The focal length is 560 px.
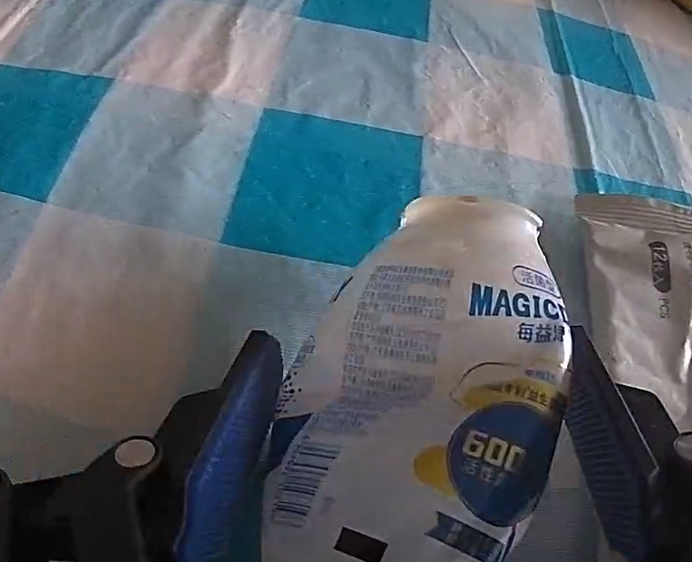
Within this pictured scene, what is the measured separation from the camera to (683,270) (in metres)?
0.150

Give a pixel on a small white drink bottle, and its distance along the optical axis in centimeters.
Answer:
[411,417], 9.9 centimeters

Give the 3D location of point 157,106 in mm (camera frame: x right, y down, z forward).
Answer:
(-65, -56, 175)

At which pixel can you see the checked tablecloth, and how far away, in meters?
(147, 107), 0.175 meters

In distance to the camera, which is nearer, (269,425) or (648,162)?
(269,425)

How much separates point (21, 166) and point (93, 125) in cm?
2.8

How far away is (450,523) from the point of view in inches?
3.50

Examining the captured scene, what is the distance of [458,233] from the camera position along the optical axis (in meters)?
0.123

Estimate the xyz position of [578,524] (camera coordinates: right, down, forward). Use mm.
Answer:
(56, 64, 124)

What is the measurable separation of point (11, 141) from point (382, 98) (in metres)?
0.133

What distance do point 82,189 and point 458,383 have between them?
0.122m

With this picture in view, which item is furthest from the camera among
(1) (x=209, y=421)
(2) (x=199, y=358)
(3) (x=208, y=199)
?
(3) (x=208, y=199)

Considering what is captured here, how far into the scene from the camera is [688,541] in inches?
2.26

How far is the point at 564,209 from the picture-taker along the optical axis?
0.178m

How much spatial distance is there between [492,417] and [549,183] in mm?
113

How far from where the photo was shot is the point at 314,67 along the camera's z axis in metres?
0.196

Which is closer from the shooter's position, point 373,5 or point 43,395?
point 43,395

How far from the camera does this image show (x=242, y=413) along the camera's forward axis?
0.100 m

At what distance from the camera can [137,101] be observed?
0.175m
